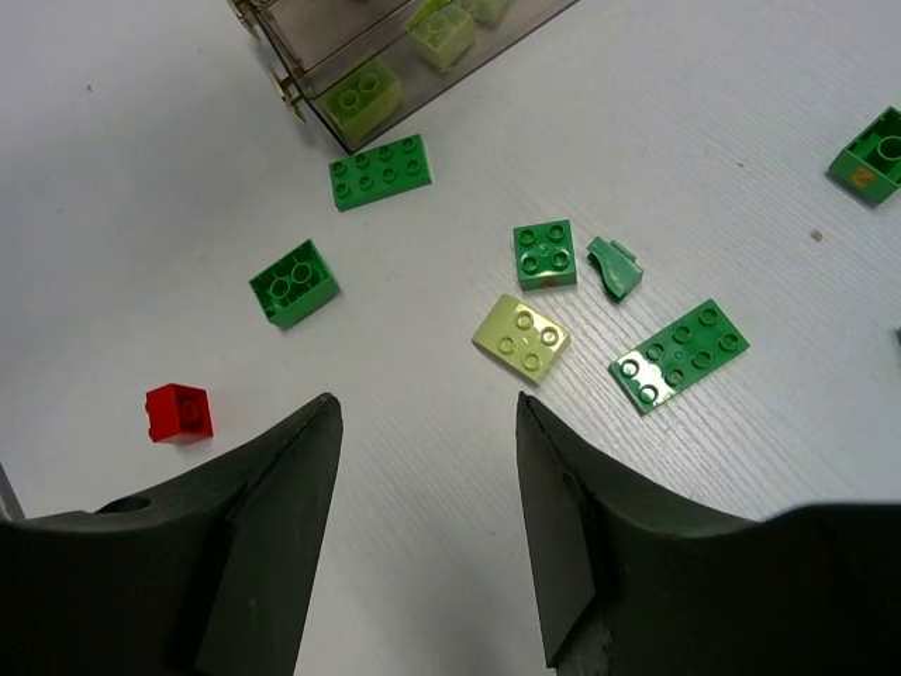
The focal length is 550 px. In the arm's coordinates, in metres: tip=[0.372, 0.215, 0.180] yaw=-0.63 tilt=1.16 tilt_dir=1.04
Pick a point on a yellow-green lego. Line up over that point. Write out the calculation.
Yellow-green lego: at (514, 334)
Spot straight below the gripper: (505, 451)
Error right in the image: about 0.008 m
Error up in the image: about 0.060 m
Image right, in the arm's axes = (cos(yaw), sin(yaw)) = (cos(-0.63), sin(-0.63)) = (0.808, -0.589)
Image up, in the arm's axes = (-sin(yaw), cos(yaw)) = (0.589, 0.808)
Move = error right * image right + error up * image up = 0.008 * (0.808, -0.589) + 0.060 * (0.589, 0.808) = (0.042, 0.044) m
Target = tip + move = (0.372, 0.215) + (0.042, 0.044) = (0.414, 0.259) m
Length of the move = sqrt(0.042^2 + 0.044^2) = 0.061 m
Lined up before moving (within 0.02 m)? 0.061 >= 0.02, so no
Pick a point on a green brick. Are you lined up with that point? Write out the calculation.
Green brick: at (698, 341)
Spot straight below the gripper: (505, 451)
Error right in the image: about 0.102 m
Error up in the image: about 0.053 m
Image right, in the arm's axes = (cos(yaw), sin(yaw)) = (cos(-0.63), sin(-0.63)) = (0.808, -0.589)
Image up, in the arm's axes = (-sin(yaw), cos(yaw)) = (0.589, 0.808)
Move = error right * image right + error up * image up = 0.102 * (0.808, -0.589) + 0.053 * (0.589, 0.808) = (0.114, -0.017) m
Target = tip + move = (0.372, 0.215) + (0.114, -0.017) = (0.486, 0.198) m
Length of the move = sqrt(0.114^2 + (-0.017)^2) = 0.115 m
Lined up (within 0.02 m)? 0.115 >= 0.02, so no
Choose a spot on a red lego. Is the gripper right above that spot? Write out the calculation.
Red lego: at (176, 407)
Spot straight below the gripper: (505, 451)
Error right in the image: about -0.191 m
Error up in the image: about 0.025 m
Image right, in the arm's axes = (cos(yaw), sin(yaw)) = (cos(-0.63), sin(-0.63)) = (0.808, -0.589)
Image up, in the arm's axes = (-sin(yaw), cos(yaw)) = (0.589, 0.808)
Move = error right * image right + error up * image up = -0.191 * (0.808, -0.589) + 0.025 * (0.589, 0.808) = (-0.140, 0.133) m
Target = tip + move = (0.372, 0.215) + (-0.140, 0.133) = (0.232, 0.348) m
Length of the move = sqrt((-0.140)^2 + 0.133^2) = 0.193 m
Lined up (within 0.02 m)? 0.193 >= 0.02, so no
